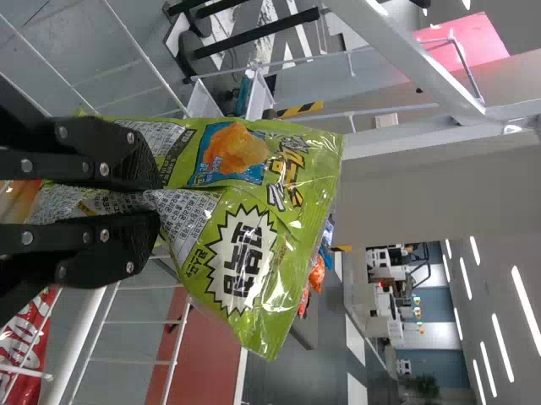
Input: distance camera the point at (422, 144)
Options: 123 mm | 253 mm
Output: 253 mm
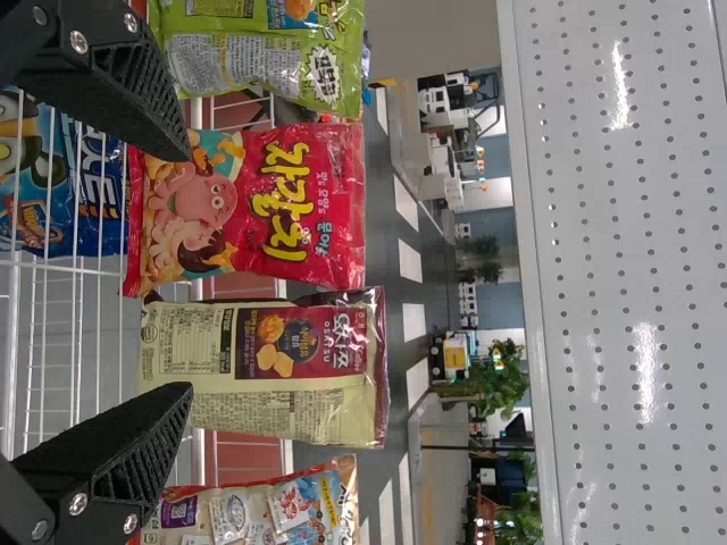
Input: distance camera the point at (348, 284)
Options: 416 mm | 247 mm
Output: 416 mm
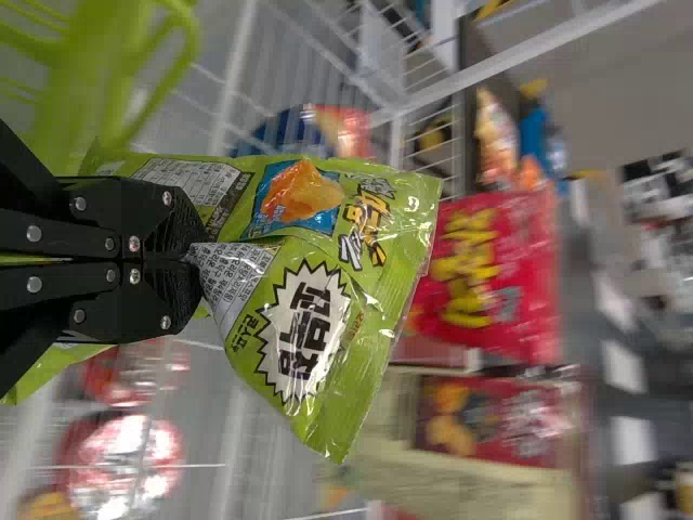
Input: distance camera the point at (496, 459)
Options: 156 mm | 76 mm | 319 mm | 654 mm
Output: 319 mm
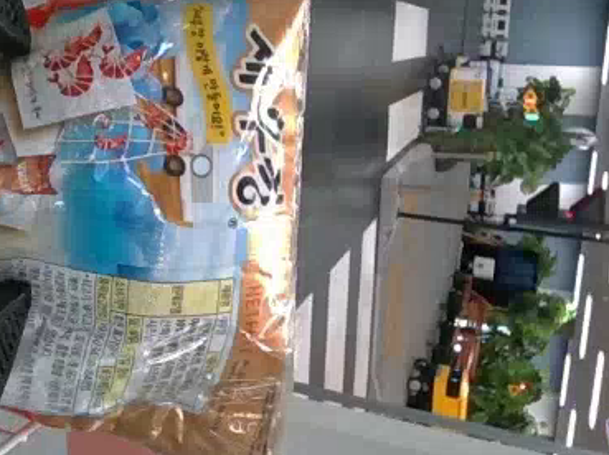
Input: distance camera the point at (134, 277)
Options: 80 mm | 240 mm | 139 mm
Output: 139 mm
